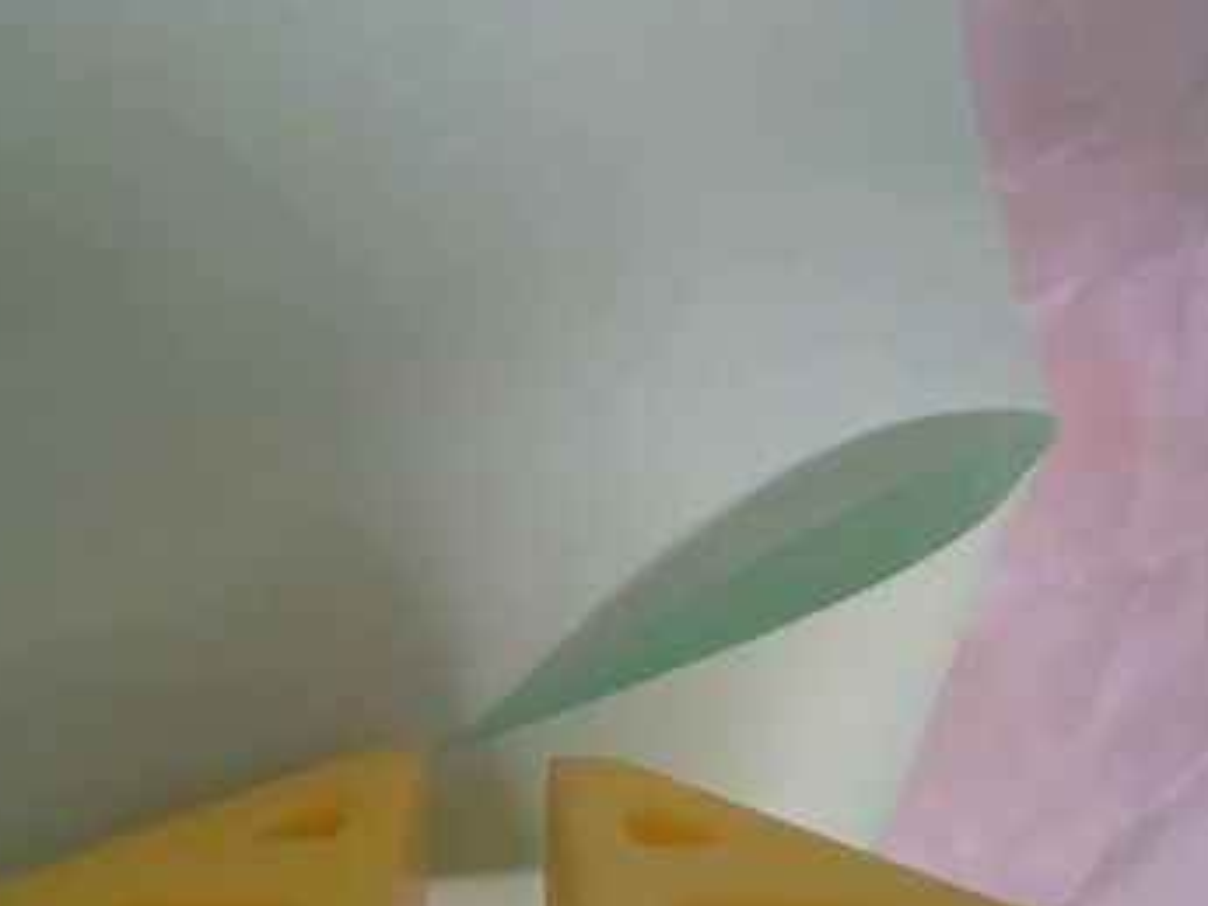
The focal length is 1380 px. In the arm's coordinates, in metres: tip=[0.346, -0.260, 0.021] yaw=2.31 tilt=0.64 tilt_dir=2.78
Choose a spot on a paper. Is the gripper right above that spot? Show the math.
Paper: pixel (194, 96)
Spot straight below the gripper: (459, 790)
Gap right in the picture ≈ -0.018 m
Gap up in the picture ≈ 0.049 m
Picture right, in the arm's axes = (cos(yaw), sin(yaw)) = (cos(2.31), sin(2.31)) = (-0.674, 0.739)
Picture up, in the arm's axes = (-sin(yaw), cos(yaw)) = (-0.739, -0.674)
Move = gap right × picture right + gap up × picture up = -0.018 × (-0.674, 0.739) + 0.049 × (-0.739, -0.674) = (-0.024, -0.046) m
New position = tip + move = (0.346, -0.260) + (-0.024, -0.046) = (0.322, -0.306) m
Distance to move = √((-0.024)² + (-0.046)²) = 0.052 m
Lined up (within 0.02 m)? 0.052 ≥ 0.02, so no
